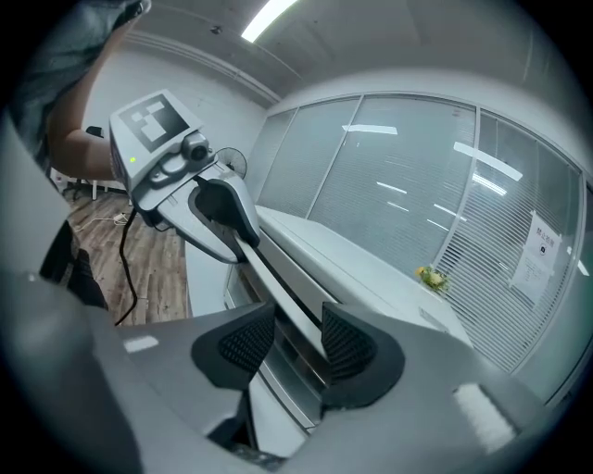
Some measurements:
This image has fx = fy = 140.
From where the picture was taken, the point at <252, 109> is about ninety-one inches away.
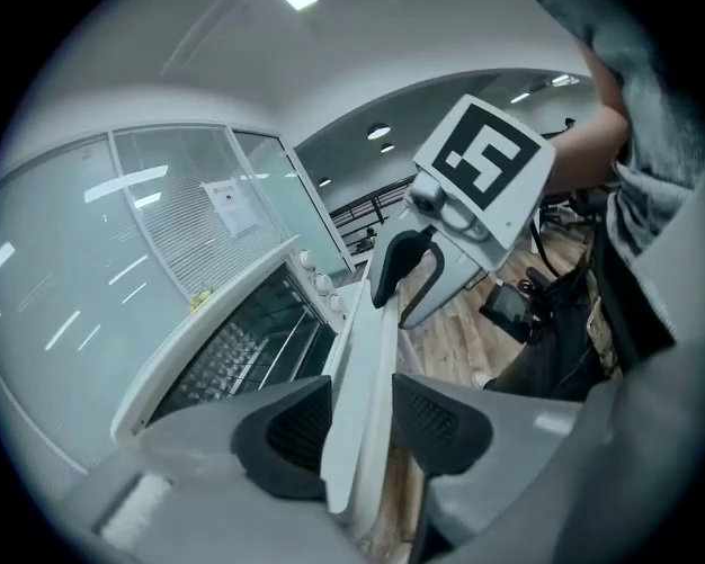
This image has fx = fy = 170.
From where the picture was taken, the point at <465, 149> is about three inches away.
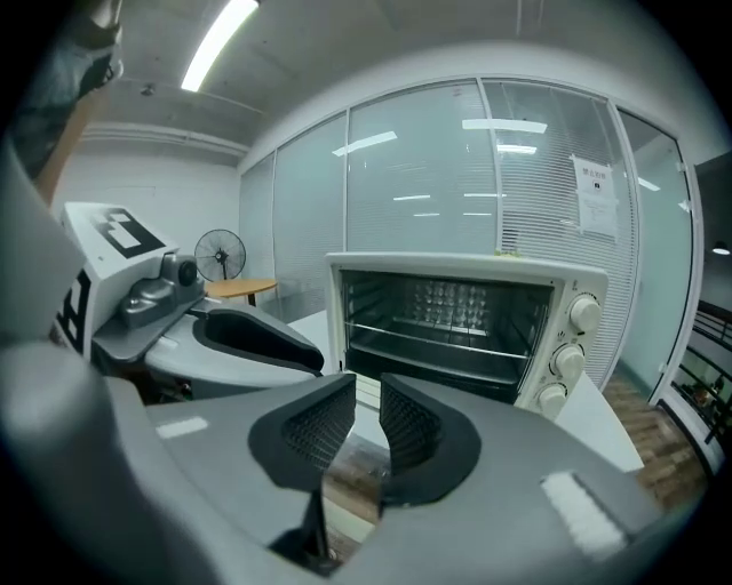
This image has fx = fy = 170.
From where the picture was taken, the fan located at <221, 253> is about eighty-three inches away.
